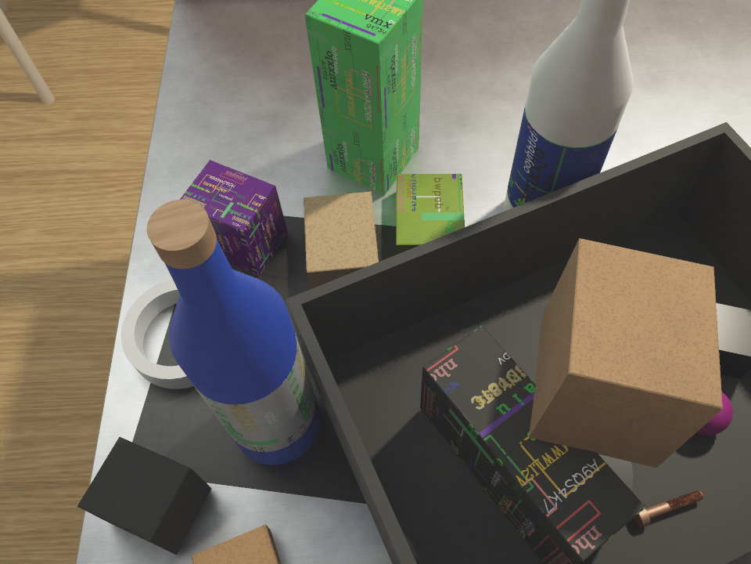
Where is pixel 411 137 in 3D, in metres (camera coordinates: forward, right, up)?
(0.706, 0.037, 0.147)

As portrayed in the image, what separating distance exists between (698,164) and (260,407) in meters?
0.43

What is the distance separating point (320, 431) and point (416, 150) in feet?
1.04

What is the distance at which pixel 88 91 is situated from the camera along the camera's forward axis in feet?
5.42

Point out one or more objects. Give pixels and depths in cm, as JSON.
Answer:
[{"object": "bottle", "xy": [235, 341], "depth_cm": 40.1}]

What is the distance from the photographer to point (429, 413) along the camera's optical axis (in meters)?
0.57

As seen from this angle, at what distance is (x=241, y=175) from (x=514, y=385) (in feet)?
1.01

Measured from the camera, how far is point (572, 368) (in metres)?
0.41

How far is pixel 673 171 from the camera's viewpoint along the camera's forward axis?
0.60 meters

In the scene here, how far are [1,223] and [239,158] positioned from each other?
97.3 cm

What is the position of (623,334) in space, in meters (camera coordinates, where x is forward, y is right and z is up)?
(0.421, 0.150, -0.032)

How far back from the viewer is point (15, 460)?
1.22 meters

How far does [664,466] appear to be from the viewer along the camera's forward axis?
1.856 feet

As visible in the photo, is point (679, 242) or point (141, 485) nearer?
point (141, 485)

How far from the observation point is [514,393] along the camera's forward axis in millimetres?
501

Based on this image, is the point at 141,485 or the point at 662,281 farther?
the point at 141,485

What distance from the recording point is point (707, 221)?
64.8 centimetres

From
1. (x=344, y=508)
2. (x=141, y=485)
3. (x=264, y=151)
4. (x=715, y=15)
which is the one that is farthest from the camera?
(x=715, y=15)
